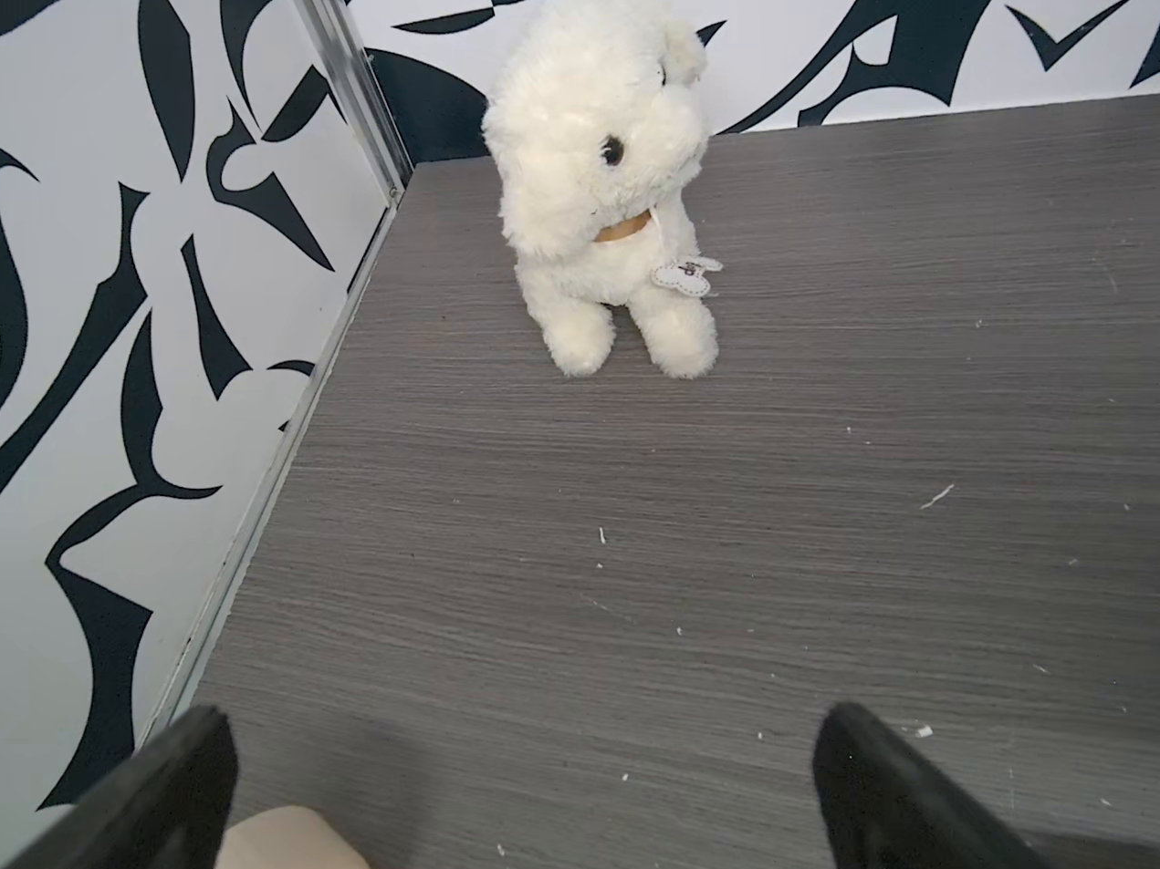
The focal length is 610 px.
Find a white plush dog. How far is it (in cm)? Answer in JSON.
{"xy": [596, 132], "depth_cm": 29.6}
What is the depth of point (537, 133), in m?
0.30
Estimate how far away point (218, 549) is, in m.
0.49
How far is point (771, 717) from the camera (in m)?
0.30
